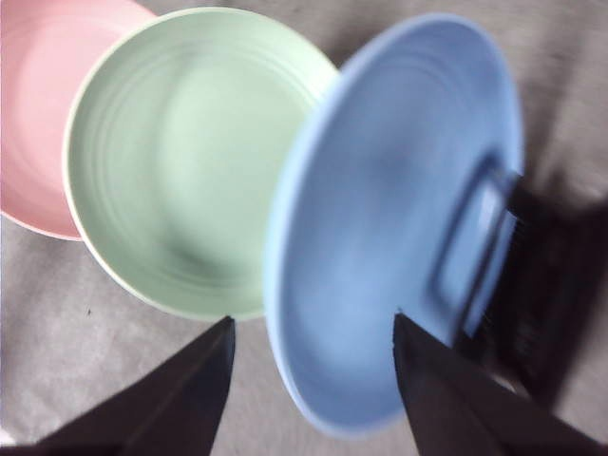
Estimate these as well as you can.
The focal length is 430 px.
Operator: Ignoring left-right and up-down, how far ahead of the fingers along the approach axis is the green plate located at column 180, row 162? Use a full sentence.
Robot: For the fingertips to be even with the green plate located at column 180, row 162, the arm must advance 19 cm.
Operator: What's the horizontal offset of the green plate located at column 180, row 162 from the tool tip in this view? Use a full sentence.
Robot: The TCP must translate sideways to align with the green plate located at column 180, row 162, by 9 cm to the left.
Operator: Tool tip moves 24 cm along its heading. Still short of the blue plate located at column 399, row 228 afterwards? Write 1 for yes and 0 for no.
Robot: 0
Operator: Align with the blue plate located at column 399, row 228: left or right? Use a full sentence.
Robot: From the hand's current position, the blue plate located at column 399, row 228 is to the right.
